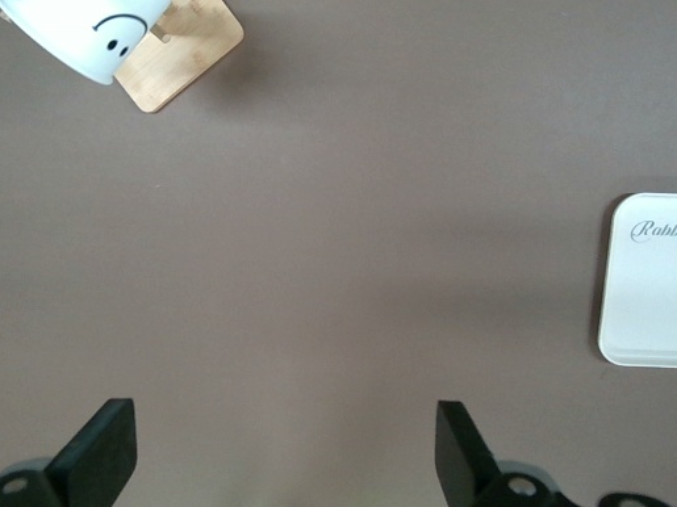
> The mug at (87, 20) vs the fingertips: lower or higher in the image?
Higher
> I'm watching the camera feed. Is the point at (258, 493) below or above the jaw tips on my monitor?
Below
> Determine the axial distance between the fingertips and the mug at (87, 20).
Approx. 7.7 in
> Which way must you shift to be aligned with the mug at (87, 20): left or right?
Left
